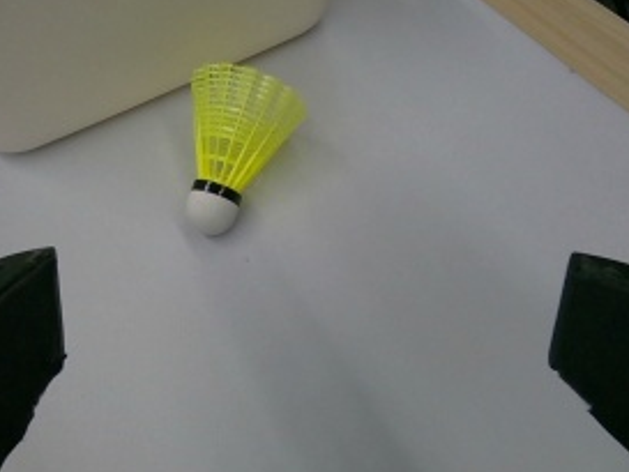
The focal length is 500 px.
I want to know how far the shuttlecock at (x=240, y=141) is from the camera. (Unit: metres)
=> 0.249 meters
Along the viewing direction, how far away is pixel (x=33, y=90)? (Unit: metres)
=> 0.243 meters
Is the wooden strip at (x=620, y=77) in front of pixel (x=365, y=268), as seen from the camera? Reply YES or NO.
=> NO
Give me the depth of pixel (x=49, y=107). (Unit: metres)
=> 0.257 meters
